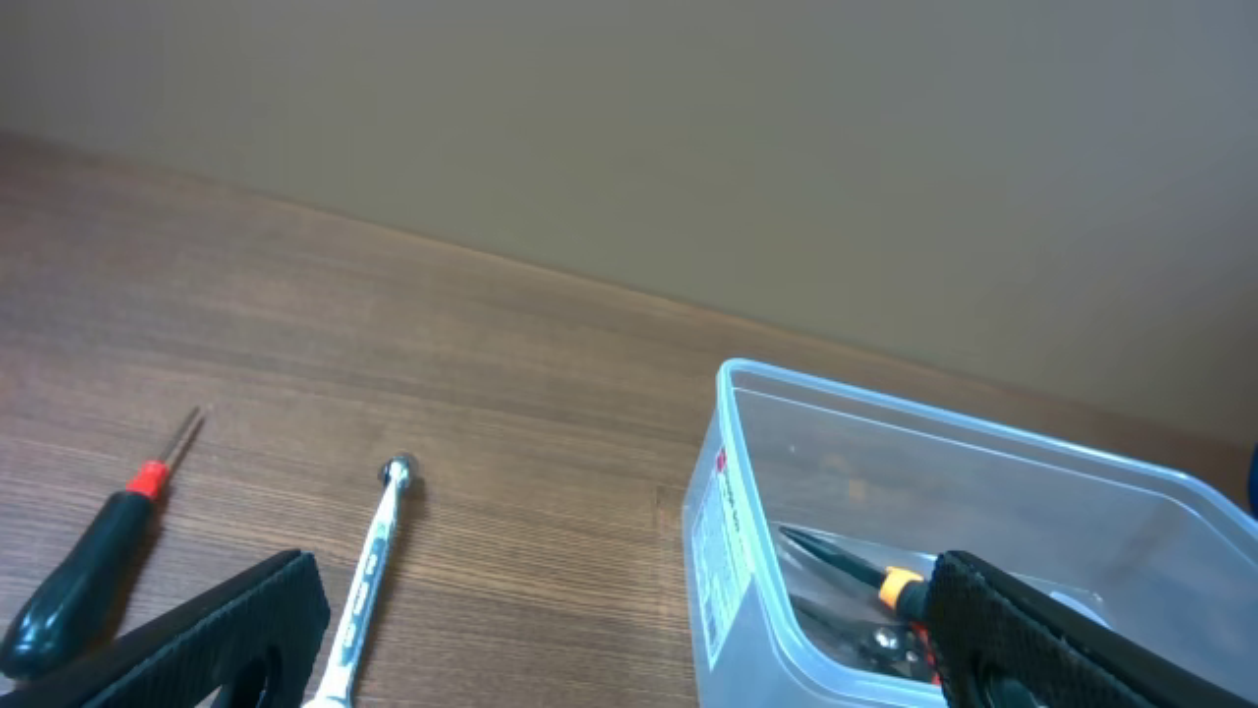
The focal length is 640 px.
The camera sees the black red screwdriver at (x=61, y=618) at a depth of 0.215 metres.
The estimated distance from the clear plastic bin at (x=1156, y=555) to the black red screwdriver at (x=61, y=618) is 0.537 metres.
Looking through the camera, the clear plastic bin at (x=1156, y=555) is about 0.380 metres away.
